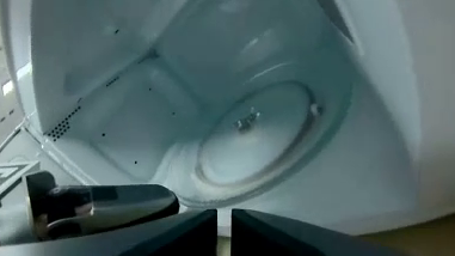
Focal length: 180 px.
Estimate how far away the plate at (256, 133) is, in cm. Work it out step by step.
True size: about 16.3 cm
Opposite edges: (207, 184), (305, 86)
Size in the image = sqrt((305 - 207)^2 + (184 - 86)^2) = 139 px
Depth = focal length * true size / size in the image = 180 * 16.3 / 139 = 21.1 cm
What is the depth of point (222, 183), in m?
0.19
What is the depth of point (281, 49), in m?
0.24
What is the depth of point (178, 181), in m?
0.25
